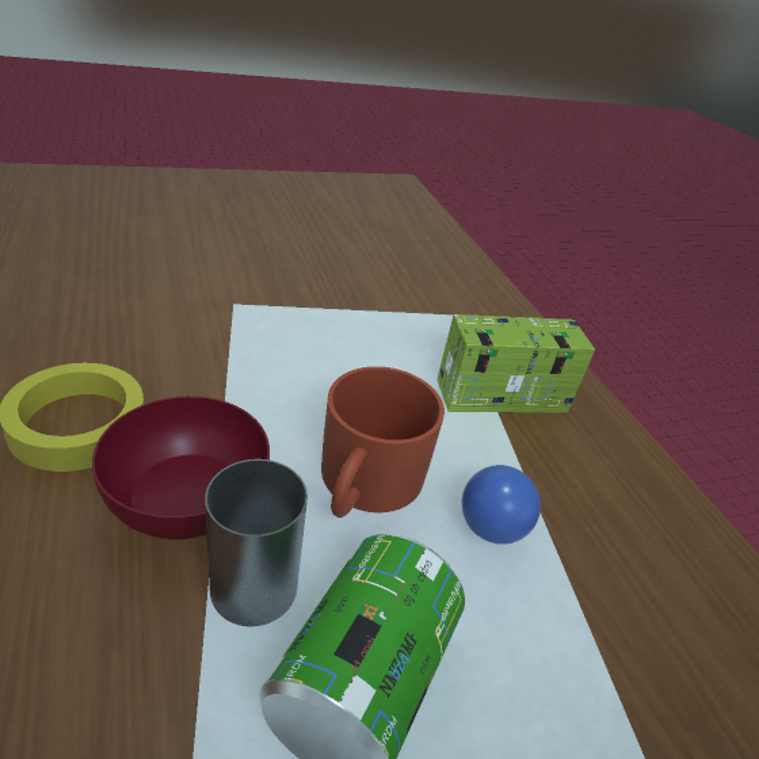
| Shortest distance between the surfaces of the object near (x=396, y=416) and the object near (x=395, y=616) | 3 centimetres |
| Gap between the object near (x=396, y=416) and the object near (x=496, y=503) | 3 centimetres |
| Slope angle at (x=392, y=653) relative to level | 25 degrees |
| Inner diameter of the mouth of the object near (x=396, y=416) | 8 centimetres |
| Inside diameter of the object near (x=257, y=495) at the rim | 5 centimetres |
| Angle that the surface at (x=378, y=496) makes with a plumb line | 2 degrees |
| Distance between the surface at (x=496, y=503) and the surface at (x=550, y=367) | 18 centimetres |
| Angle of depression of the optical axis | 37 degrees |
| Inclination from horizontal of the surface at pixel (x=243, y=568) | 90 degrees |
